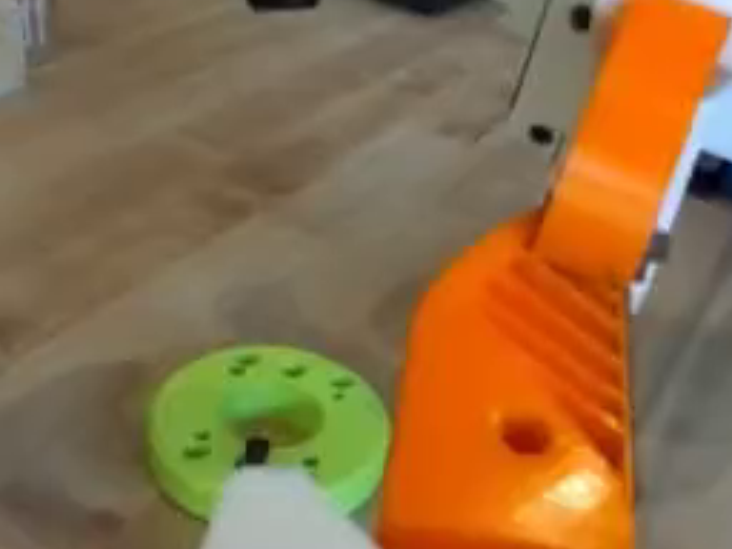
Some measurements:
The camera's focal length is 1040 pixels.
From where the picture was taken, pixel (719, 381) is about 19.3 in away.
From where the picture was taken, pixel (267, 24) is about 30.9 in away.
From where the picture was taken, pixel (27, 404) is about 16.4 in away.
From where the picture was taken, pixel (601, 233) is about 6.7 in away.
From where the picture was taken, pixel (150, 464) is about 15.3 in away.
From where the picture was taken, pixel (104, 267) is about 19.7 in away.
